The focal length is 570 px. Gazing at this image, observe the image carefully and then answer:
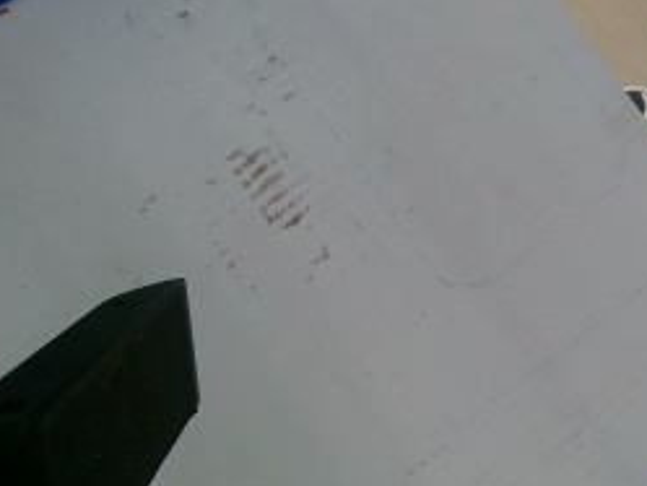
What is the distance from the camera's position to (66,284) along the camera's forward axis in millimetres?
433

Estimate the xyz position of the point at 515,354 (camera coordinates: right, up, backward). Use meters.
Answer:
(0.140, -0.081, -0.393)

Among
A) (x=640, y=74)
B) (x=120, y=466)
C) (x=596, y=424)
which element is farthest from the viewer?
(x=640, y=74)

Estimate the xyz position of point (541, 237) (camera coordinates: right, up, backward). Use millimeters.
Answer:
(162, 4, -403)

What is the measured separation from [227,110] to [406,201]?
15.0 centimetres

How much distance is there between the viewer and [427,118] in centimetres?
42.4

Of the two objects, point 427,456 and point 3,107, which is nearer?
point 427,456

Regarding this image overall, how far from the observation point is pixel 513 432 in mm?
385

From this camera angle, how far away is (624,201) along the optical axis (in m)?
0.40

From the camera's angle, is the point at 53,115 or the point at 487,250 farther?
the point at 53,115

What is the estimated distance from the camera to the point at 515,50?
1.398ft

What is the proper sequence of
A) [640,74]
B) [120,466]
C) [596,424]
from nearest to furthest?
1. [120,466]
2. [596,424]
3. [640,74]

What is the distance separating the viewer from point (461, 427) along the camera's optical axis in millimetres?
389

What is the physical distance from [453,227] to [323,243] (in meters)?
0.10

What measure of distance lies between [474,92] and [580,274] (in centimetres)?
15.9

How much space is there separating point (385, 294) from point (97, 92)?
0.863 feet

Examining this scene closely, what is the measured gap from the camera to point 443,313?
40.2cm

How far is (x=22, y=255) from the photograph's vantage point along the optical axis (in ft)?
1.44

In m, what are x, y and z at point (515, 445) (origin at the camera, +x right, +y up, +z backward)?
(0.137, -0.145, -0.384)

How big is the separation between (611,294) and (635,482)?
136 millimetres

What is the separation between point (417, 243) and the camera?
0.41 m

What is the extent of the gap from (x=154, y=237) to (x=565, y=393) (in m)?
0.32

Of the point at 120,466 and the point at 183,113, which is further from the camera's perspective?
the point at 183,113
